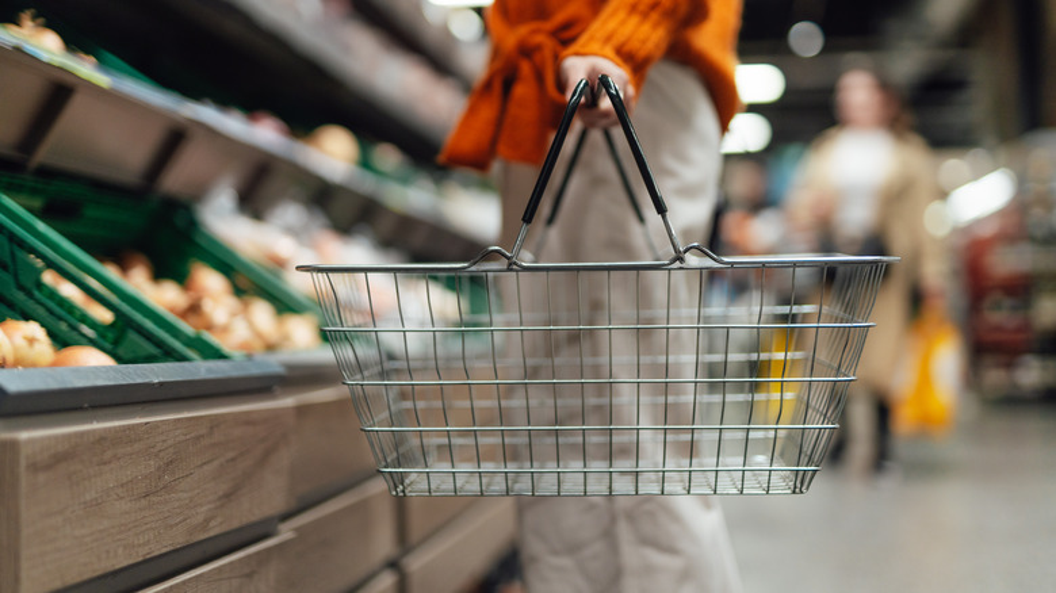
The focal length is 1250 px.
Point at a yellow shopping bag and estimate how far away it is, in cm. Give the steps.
Pixel: (930, 377)
Opposite edges: (919, 433), (940, 310)
Size in pixels = √((940 - 919)² + (433 - 310)²) = 125 px
Physical size ≈ 29.8 cm
Depth = focal length × physical size / size in pixels = 1250 × 29.8 / 125 = 298.0 cm
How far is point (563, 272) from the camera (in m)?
1.28
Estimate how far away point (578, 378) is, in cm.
124.8
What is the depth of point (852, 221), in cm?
279.9
